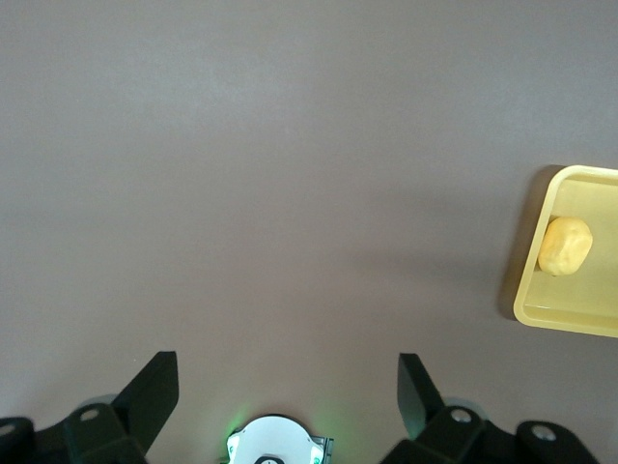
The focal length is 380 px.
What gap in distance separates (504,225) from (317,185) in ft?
0.985

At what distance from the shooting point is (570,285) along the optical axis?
1.966 ft

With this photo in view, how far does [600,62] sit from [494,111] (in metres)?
0.148

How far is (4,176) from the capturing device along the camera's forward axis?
0.624m

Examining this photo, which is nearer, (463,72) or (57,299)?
(463,72)

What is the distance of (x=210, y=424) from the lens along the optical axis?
721mm

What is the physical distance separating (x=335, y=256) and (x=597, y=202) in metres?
0.407

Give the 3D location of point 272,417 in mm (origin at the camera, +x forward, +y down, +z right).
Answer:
(704, 342, -74)

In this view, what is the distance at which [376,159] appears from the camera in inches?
22.57

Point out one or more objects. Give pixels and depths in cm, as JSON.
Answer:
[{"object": "potato", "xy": [566, 244], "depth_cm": 54.1}]

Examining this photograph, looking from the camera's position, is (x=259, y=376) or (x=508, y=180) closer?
(x=508, y=180)

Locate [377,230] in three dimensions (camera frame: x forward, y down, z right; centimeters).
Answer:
(60.1, -0.9, 10.4)

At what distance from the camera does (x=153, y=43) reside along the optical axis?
0.553m

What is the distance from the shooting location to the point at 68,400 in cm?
73.3

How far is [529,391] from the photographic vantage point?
651mm

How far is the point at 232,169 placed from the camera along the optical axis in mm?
593

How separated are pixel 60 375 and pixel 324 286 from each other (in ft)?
1.804

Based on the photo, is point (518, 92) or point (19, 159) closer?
point (518, 92)
